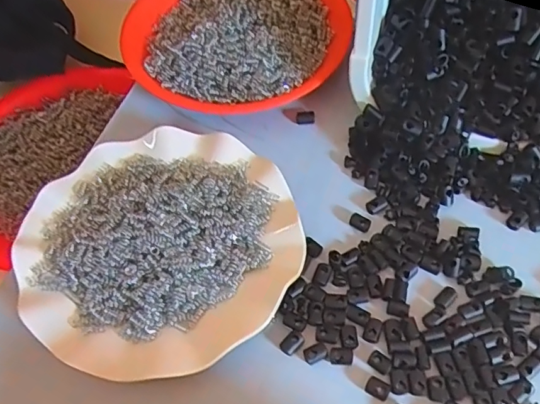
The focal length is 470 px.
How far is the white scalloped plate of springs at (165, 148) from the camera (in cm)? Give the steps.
Opposite edges: (10, 253), (306, 253)
Actual size ≈ 20.3 cm
Apparent size = 306 − 10 = 296 px
Depth = focal length × actual size / apparent size = 470 × 20.3 / 296 = 32.2 cm
